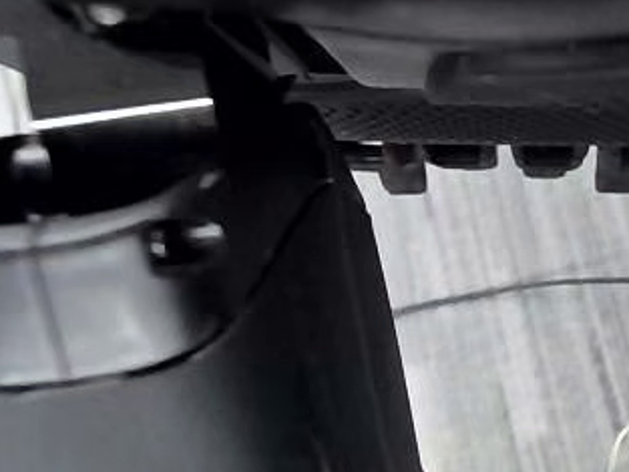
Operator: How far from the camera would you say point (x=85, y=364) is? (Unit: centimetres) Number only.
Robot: 4.8
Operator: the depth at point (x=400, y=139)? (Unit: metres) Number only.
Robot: 0.093
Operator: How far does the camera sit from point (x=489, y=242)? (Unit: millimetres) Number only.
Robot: 633
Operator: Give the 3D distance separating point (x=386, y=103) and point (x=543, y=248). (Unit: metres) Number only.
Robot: 0.569
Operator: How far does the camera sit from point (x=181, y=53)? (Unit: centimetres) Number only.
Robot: 5.5
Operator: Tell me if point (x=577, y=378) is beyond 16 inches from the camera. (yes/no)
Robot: yes
